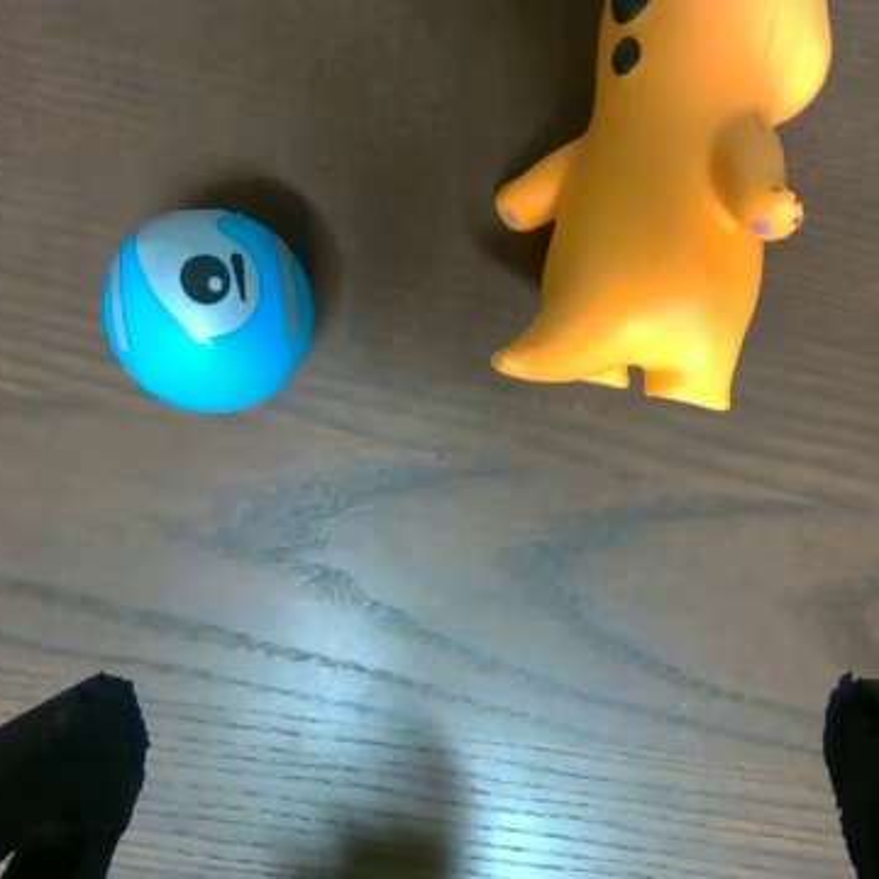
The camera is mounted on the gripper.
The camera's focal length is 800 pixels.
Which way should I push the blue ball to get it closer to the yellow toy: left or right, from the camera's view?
right
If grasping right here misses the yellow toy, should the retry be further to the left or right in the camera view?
right
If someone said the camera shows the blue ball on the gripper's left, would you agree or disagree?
agree
